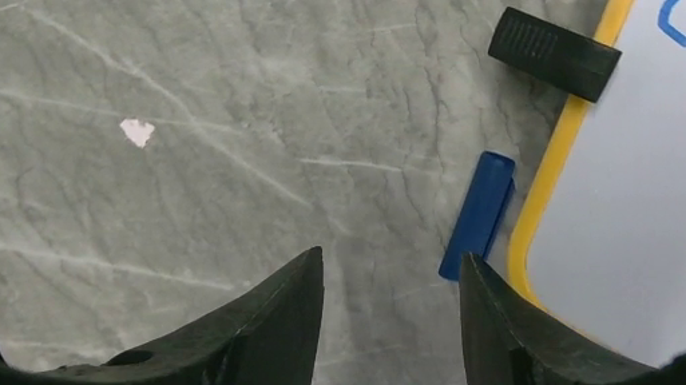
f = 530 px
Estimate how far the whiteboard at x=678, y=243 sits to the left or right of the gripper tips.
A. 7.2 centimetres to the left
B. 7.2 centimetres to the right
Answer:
B.
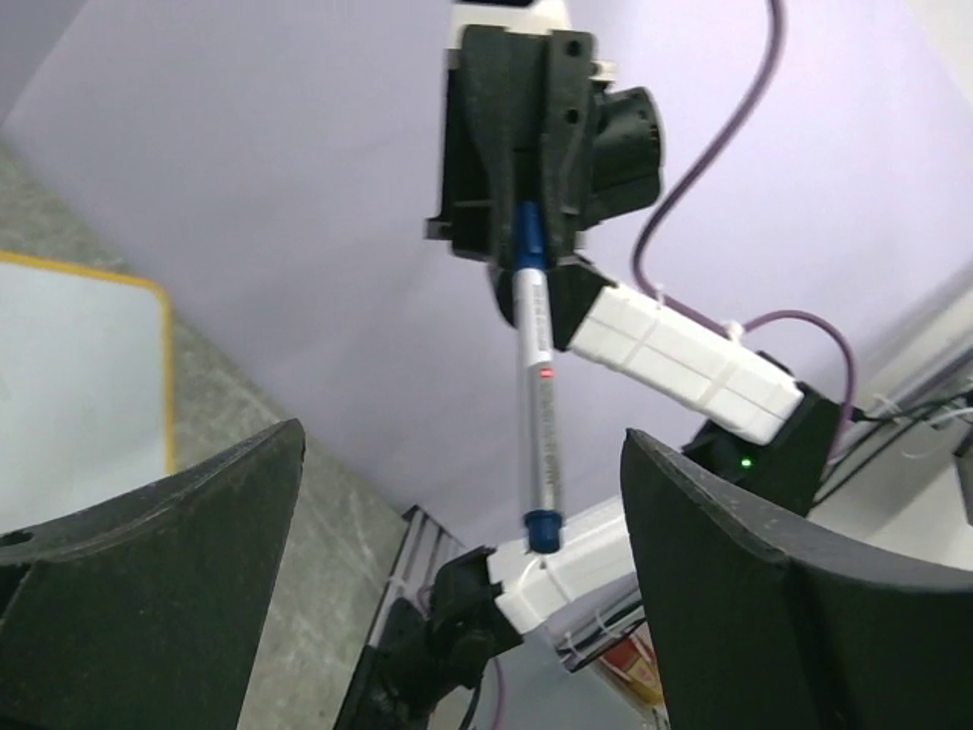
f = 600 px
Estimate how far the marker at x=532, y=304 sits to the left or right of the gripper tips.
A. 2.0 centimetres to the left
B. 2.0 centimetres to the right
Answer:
B.
